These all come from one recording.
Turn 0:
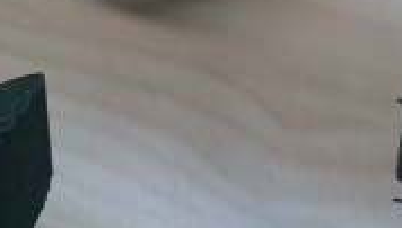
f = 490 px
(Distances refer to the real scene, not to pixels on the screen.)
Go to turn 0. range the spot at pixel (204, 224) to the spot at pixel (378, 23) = 10.0 cm
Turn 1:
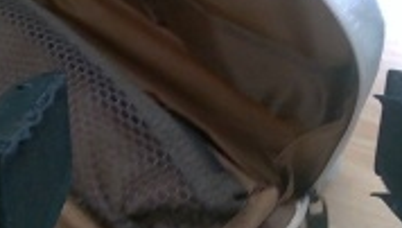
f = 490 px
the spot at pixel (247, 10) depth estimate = 20.6 cm
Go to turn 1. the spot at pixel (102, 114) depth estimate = 18.7 cm
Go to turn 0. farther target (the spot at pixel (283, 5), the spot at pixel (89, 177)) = the spot at pixel (283, 5)
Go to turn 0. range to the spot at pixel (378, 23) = 18.7 cm
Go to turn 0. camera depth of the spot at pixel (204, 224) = 15.5 cm
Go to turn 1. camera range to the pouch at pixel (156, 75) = 26.2 cm
